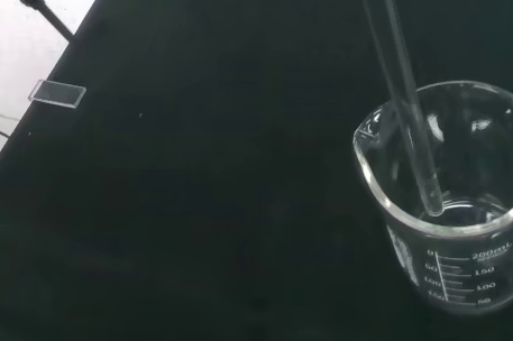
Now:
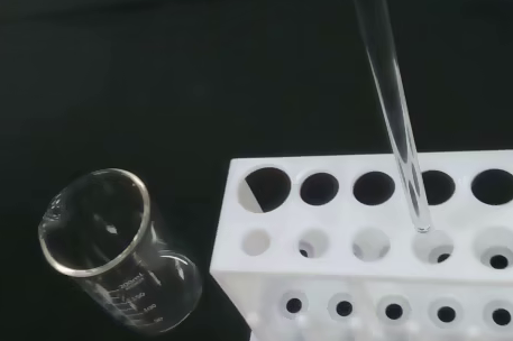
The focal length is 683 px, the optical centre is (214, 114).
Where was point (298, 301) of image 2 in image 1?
out of view
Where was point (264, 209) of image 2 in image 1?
out of view
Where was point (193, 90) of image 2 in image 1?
out of view
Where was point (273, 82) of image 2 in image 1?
out of view
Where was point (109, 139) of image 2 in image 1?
[384, 39]
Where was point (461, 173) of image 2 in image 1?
out of view
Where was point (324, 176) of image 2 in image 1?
out of view
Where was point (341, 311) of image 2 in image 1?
out of view
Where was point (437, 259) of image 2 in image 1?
out of view
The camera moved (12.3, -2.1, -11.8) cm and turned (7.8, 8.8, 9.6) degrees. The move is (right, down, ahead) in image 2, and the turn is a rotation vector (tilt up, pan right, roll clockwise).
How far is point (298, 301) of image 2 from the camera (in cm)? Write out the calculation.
In image 1: out of view, so can't triangulate
Estimated depth ≈ 42.5 cm
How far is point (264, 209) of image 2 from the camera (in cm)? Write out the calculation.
In image 1: out of view, so can't triangulate
Estimated depth ≈ 48.2 cm
